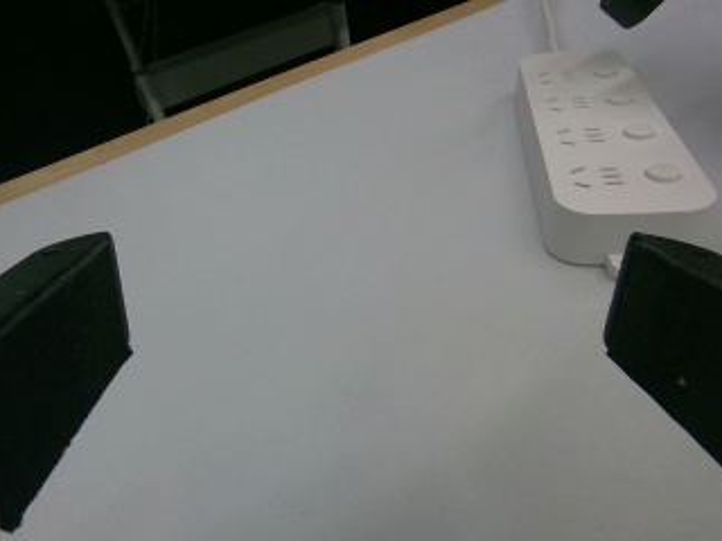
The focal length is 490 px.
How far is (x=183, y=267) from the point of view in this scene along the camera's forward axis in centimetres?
29.6

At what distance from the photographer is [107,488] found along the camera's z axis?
0.19 metres

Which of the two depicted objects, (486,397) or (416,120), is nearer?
(486,397)

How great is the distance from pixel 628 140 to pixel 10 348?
0.29m

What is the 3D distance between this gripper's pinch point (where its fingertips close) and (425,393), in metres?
0.11

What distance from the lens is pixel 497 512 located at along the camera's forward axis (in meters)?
0.17

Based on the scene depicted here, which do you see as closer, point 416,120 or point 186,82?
point 416,120

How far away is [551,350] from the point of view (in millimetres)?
213

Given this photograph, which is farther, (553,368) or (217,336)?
(217,336)

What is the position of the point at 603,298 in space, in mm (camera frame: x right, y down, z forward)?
(111, 13, 230)

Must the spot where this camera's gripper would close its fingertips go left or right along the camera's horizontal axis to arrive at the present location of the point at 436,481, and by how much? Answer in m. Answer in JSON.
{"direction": "right", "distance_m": 0.024}

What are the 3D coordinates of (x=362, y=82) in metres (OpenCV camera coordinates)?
(0.001, -0.185, 0.481)

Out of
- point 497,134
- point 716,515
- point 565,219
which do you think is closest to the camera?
point 716,515

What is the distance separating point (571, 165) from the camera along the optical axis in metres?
0.26

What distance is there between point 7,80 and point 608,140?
1843 millimetres

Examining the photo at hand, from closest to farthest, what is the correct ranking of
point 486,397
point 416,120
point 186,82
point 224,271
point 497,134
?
1. point 486,397
2. point 224,271
3. point 497,134
4. point 416,120
5. point 186,82

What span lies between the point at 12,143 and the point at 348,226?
5.895 ft

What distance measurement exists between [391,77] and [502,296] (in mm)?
310

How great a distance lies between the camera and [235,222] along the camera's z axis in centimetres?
32.4

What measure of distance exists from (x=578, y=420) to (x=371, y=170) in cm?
21.8

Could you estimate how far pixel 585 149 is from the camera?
0.27 meters

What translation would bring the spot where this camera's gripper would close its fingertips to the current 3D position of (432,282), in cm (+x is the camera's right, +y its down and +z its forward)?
(3.3, 0.4, 14.2)

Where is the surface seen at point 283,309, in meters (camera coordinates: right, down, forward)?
(-0.041, 0.021, 0.254)

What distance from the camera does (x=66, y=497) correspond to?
0.19 metres

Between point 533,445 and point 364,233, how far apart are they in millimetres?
153

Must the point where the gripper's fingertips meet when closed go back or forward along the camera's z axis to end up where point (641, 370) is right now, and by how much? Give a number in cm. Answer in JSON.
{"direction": "back", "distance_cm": 2.2}

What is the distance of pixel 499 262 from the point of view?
0.846ft
